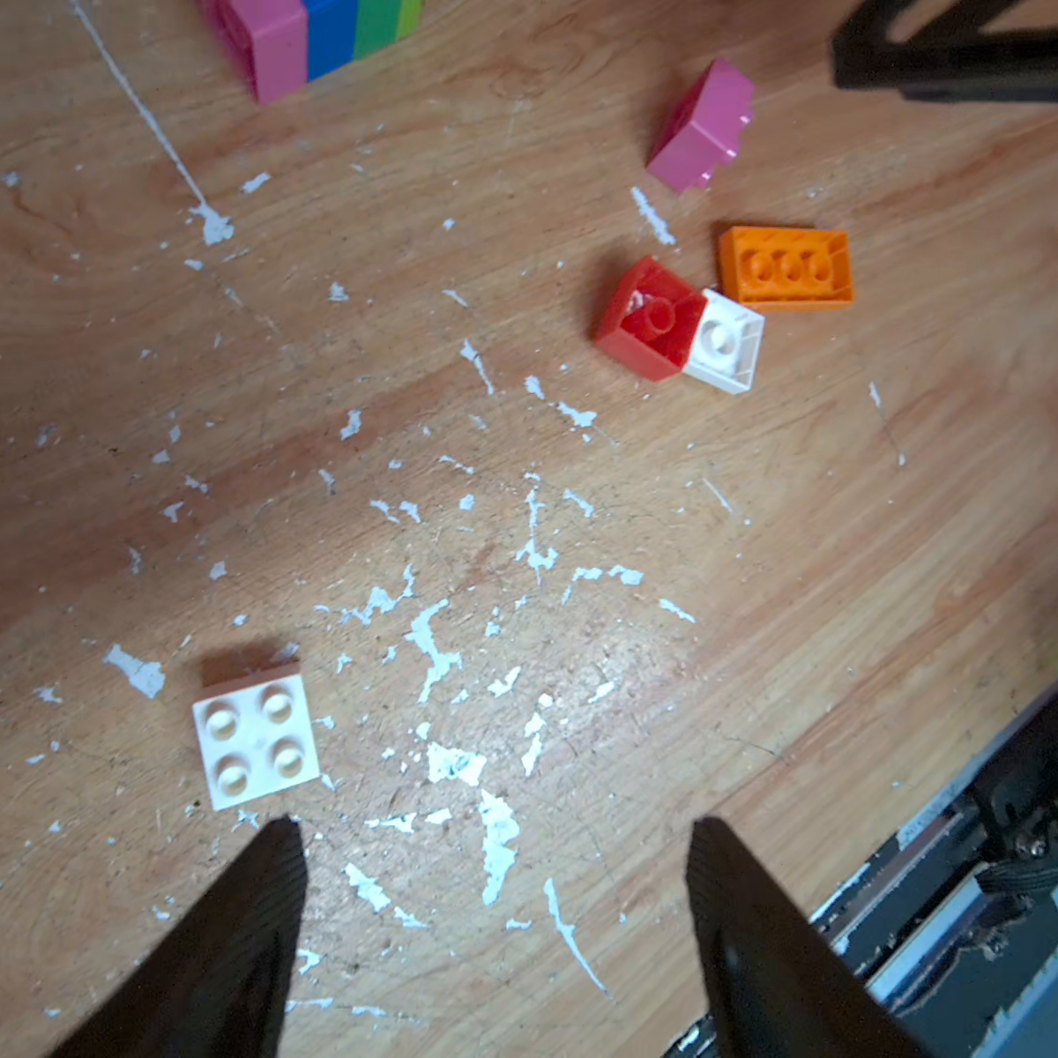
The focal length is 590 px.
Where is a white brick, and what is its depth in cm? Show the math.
Position in the image: (256, 747)
Edge pixels: (239, 680), (272, 792)
Size in the image = sqrt((272 - 239)^2 + (792 - 680)^2) = 117 px
Actual size ≈ 3.4 cm
Depth = focal length * actual size / size in the image = 590 * 3.4 / 117 = 17.1 cm
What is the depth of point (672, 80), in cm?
25.9
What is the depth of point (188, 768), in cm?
19.3
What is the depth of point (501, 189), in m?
0.232
